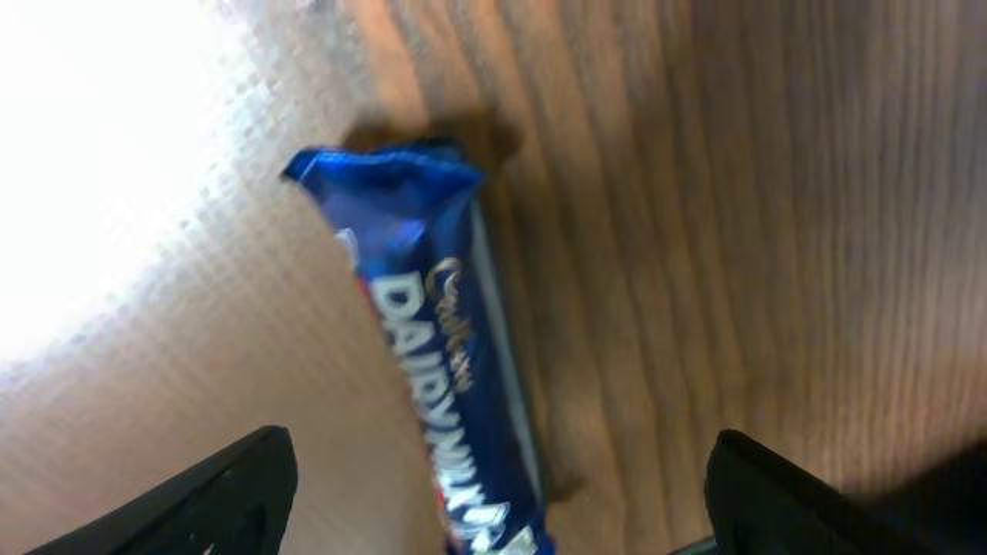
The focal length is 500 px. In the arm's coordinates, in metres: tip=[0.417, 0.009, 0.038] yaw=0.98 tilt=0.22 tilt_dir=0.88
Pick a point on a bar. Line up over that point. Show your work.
Bar: at (440, 370)
Spot straight below the gripper: (473, 388)
Error right in the image ≈ -0.007 m
Error up in the image ≈ 0.007 m
Image right, in the arm's axes = (cos(yaw), sin(yaw)) = (cos(0.98), sin(0.98)) = (0.557, 0.830)
Image up, in the arm's axes = (-sin(yaw), cos(yaw)) = (-0.830, 0.557)
Move = error right × image right + error up × image up = -0.007 × (0.557, 0.830) + 0.007 × (-0.830, 0.557) = (-0.010, -0.002) m
New position = tip + move = (0.417, 0.009) + (-0.010, -0.002) = (0.407, 0.007) m
Length of the move = √((-0.010)² + (-0.002)²) = 0.010 m
Already lined up (within 0.02 m)? 0.010 < 0.02, so yes
